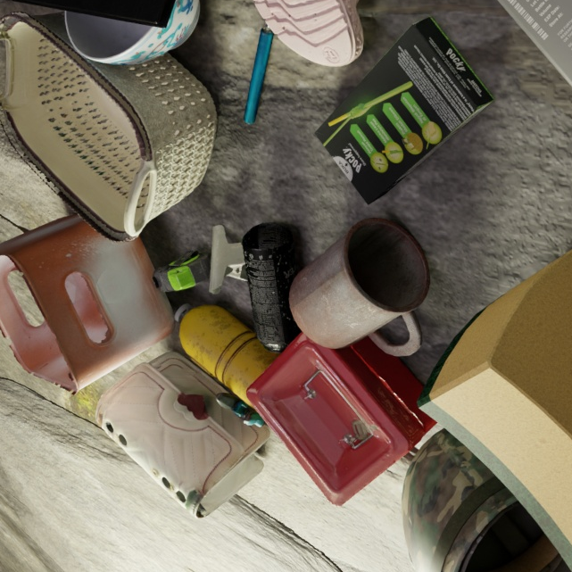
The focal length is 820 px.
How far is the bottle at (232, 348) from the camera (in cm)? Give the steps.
Endpoints: (178, 310), (259, 376)
Real size ≈ 12.3 cm
Size in the image = sqrt((259 - 178)^2 + (376 - 310)^2) = 104 px
Distance = focal length * real size / size in the image = 820 * 12.3 / 104 = 97.0 cm
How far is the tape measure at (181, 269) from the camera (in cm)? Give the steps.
Endpoints: (154, 280), (209, 257)
Real size ≈ 7.0 cm
Size in the image = sqrt((209 - 154)^2 + (280 - 257)^2) = 60 px
Distance = focal length * real size / size in the image = 820 * 7.0 / 60 = 95.7 cm
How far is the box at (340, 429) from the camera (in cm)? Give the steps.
Endpoints: (295, 338), (396, 462)
Real size ≈ 16.3 cm
Size in the image = sqrt((396 - 295)^2 + (462 - 338)^2) = 160 px
Distance = focal length * real size / size in the image = 820 * 16.3 / 160 = 83.5 cm
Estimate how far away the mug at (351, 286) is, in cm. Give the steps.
Endpoints: (290, 286), (429, 286)
Real size ≈ 12.7 cm
Size in the image = 429 - 290 = 139 px
Distance = focal length * real size / size in the image = 820 * 12.7 / 139 = 74.9 cm
